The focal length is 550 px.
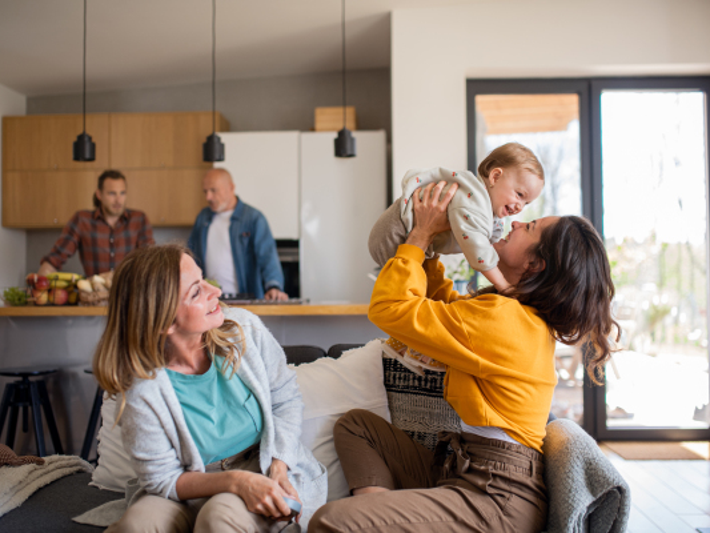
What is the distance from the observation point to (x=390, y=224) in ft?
4.92

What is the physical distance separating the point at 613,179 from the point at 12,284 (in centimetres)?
509

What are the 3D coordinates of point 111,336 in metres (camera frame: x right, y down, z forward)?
(-0.56, 0.16, 1.24)

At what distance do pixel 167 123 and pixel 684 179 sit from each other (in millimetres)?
4045

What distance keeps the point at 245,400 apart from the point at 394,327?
0.43m

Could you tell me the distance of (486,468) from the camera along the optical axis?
1272 mm

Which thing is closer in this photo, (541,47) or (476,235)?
(476,235)

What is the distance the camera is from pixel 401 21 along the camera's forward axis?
3.74 meters

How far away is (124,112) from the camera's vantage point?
508 centimetres

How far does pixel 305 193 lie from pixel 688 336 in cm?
299

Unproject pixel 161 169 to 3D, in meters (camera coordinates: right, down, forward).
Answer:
(-1.66, -0.83, 4.69)

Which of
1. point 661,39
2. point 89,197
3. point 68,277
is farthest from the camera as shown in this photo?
point 89,197

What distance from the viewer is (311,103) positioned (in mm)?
5077

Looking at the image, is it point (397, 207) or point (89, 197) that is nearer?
point (397, 207)

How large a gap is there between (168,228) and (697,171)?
168 inches

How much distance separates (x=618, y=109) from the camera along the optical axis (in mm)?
3877

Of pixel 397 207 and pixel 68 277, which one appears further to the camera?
pixel 68 277

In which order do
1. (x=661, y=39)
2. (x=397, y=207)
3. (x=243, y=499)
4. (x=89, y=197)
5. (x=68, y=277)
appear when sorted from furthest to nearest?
(x=89, y=197)
(x=661, y=39)
(x=68, y=277)
(x=397, y=207)
(x=243, y=499)

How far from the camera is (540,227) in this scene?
4.70 ft

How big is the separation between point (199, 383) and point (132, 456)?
0.71 ft

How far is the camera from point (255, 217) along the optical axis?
3.77 metres

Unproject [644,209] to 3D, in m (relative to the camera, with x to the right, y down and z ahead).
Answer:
(2.01, -0.39, 3.85)

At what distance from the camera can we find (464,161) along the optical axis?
3.69m
